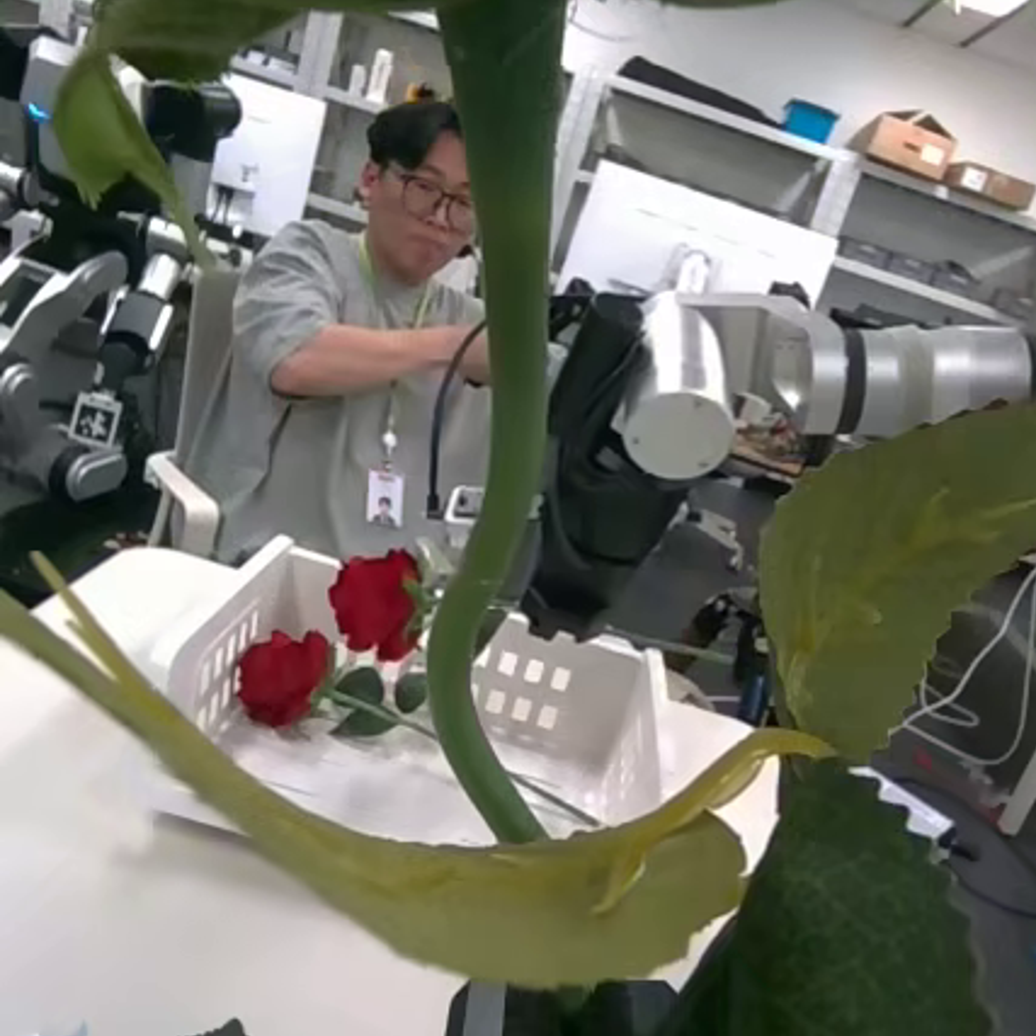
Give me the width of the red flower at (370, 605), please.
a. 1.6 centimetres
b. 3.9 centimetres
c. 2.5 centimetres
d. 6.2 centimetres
d
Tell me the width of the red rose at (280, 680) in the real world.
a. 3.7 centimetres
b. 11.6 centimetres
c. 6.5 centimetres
c
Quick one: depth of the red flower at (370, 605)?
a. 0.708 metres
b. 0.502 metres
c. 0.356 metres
a
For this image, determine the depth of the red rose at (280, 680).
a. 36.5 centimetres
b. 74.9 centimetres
b
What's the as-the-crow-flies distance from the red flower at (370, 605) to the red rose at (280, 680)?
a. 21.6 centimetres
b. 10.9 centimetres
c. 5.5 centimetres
b
